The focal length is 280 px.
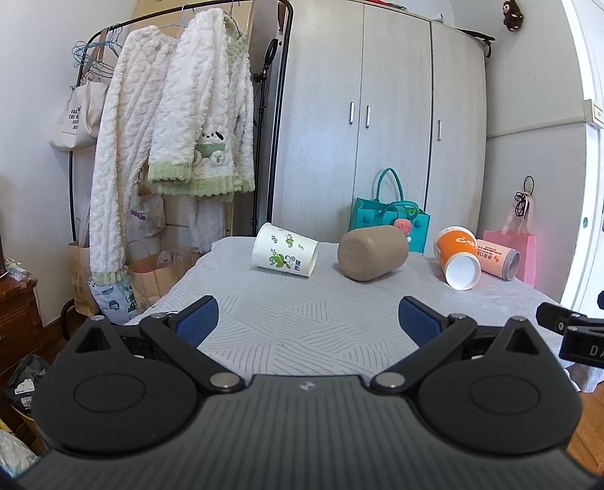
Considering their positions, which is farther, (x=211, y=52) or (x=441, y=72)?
(x=441, y=72)

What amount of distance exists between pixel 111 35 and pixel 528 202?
1.921m

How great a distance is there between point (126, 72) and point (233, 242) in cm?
72.2

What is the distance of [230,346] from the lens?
209 millimetres

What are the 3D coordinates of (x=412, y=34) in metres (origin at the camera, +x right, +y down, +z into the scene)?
(0.507, -0.943, 1.009)

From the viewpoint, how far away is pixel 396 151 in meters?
1.127

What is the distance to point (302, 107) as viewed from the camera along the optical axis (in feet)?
3.478

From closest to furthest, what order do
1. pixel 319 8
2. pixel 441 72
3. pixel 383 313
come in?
1. pixel 383 313
2. pixel 319 8
3. pixel 441 72

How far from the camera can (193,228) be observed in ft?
3.513

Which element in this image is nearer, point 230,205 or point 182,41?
point 182,41

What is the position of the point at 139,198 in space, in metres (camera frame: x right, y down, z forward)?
(-0.740, -0.155, 1.099)

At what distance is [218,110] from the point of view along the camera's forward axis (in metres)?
0.753

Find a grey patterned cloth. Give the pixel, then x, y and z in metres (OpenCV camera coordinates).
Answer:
[310, 332], at (0.005, 0.091, 0.248)

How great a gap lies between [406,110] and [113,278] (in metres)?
1.311

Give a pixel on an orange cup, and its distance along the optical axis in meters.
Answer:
(457, 257), 0.376 meters

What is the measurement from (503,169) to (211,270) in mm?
1317

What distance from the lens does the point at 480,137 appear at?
3.753 feet

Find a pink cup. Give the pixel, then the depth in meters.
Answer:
(498, 259), 0.437 meters

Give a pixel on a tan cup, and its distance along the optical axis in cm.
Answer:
(373, 252), 36.6 cm

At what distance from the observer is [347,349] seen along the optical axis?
0.728 ft

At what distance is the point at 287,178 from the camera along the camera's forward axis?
1.118 metres
